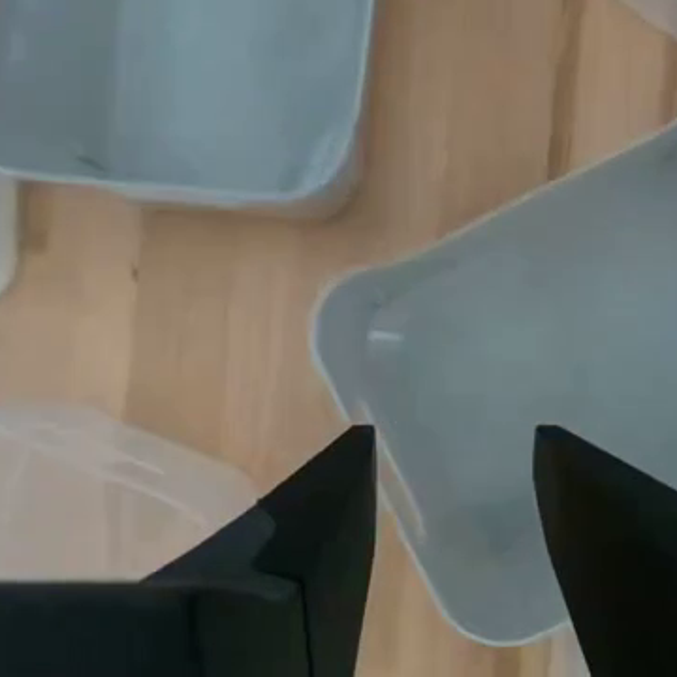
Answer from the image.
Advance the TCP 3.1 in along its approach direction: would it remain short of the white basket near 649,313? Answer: yes
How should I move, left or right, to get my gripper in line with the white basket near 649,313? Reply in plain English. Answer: Relative to the gripper, the white basket near 649,313 is on the right.
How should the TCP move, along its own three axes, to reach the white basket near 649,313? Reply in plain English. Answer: The TCP reaches the white basket near 649,313 after a tool-frame translation of 4.1 in to the right, 1.1 in down and 6.9 in forward.
